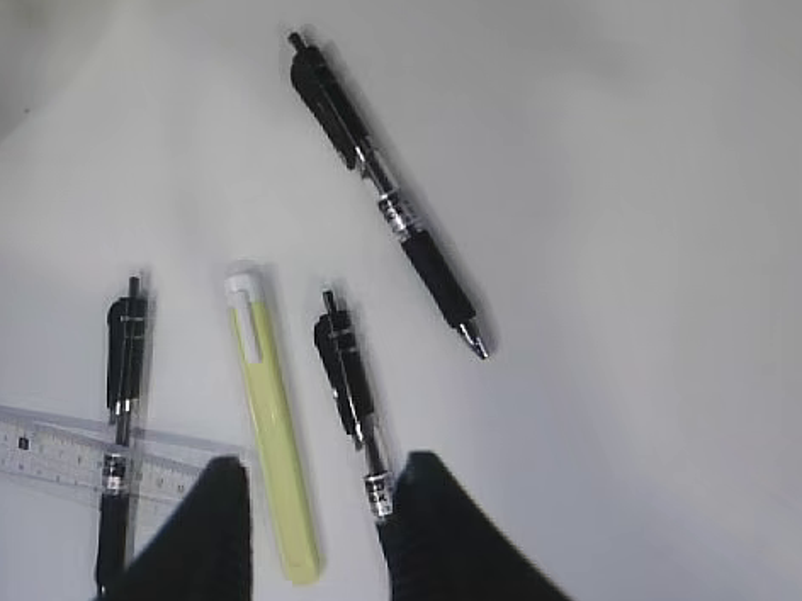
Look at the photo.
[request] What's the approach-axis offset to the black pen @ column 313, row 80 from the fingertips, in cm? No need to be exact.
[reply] approx. 23 cm
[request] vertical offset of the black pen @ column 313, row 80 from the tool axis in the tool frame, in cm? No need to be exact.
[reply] 2 cm up
